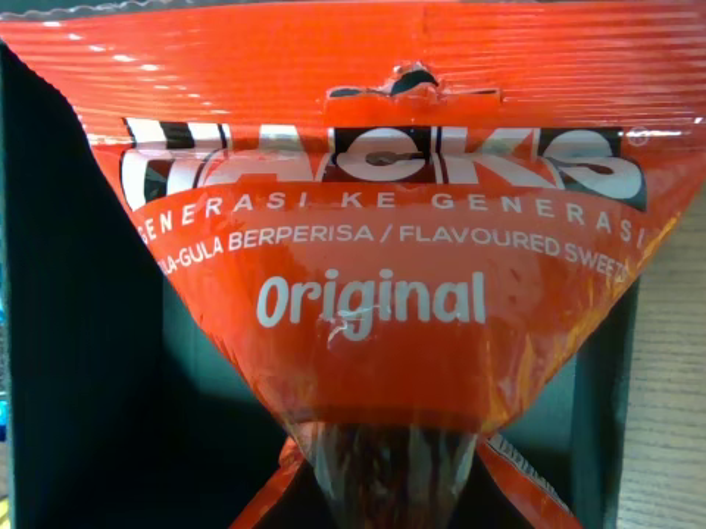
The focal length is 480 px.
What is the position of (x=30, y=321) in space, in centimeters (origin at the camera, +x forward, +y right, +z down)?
(17.5, -11.4, 2.0)

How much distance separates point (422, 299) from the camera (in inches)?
2.75

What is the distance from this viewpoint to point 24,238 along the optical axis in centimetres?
17.2

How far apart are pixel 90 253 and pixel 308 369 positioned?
16.3 centimetres

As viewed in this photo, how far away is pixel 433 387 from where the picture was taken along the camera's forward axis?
2.58 inches

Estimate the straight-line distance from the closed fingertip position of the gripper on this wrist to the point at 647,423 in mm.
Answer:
137

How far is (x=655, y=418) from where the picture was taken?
174 mm

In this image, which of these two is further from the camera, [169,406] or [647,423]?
[169,406]

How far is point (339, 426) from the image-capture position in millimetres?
65

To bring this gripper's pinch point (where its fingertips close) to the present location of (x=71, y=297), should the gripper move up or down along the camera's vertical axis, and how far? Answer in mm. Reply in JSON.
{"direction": "up", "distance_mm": 22}

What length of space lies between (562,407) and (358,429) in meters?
0.146

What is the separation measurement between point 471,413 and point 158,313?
20.6cm

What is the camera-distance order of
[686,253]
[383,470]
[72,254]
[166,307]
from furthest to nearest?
[166,307] → [72,254] → [686,253] → [383,470]

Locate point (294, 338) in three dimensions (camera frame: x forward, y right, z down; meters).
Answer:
(0.071, -0.008, 0.011)

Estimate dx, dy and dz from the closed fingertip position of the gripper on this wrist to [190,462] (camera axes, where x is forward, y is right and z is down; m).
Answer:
(0.147, -0.086, 0.064)

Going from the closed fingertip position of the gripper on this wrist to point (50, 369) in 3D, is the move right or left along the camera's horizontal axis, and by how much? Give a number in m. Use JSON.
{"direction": "left", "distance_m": 0.118}

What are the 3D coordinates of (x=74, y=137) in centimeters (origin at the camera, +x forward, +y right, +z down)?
(18.7, -10.5, -4.8)

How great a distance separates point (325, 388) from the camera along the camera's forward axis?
0.067 metres

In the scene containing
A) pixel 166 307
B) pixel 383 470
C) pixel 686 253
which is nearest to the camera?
pixel 383 470

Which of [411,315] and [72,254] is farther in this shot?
[72,254]

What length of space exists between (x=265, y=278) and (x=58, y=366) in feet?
0.500

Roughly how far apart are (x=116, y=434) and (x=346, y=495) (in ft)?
0.632

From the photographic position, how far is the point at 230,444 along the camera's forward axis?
23.6 cm

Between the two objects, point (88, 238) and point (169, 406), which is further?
point (169, 406)

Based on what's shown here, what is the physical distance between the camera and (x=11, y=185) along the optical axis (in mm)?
166

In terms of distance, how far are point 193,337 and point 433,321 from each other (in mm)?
193

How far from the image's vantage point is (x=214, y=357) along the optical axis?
234 mm
